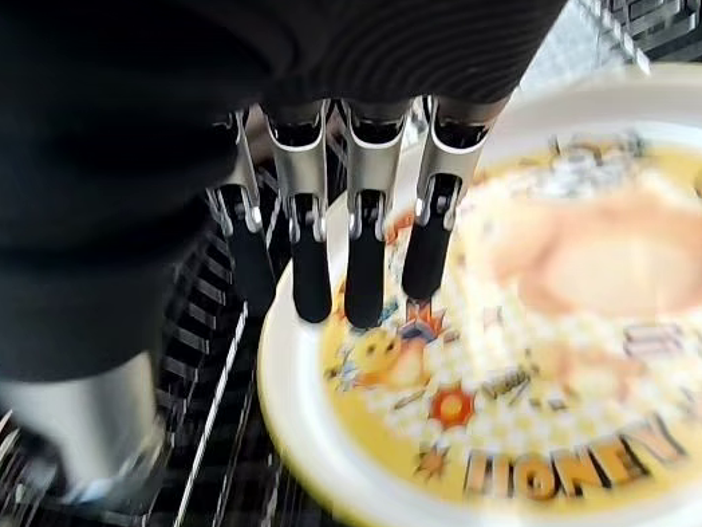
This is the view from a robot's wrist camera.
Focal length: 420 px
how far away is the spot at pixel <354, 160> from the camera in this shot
Around 11.8 cm.
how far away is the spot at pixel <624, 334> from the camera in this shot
Around 14.9 cm.
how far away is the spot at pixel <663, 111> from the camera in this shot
Around 17.9 cm.
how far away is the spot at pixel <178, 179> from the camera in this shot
Around 6.1 cm.
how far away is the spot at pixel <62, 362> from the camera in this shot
Around 6.9 cm.
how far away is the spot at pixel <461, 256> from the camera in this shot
Around 19.3 cm.
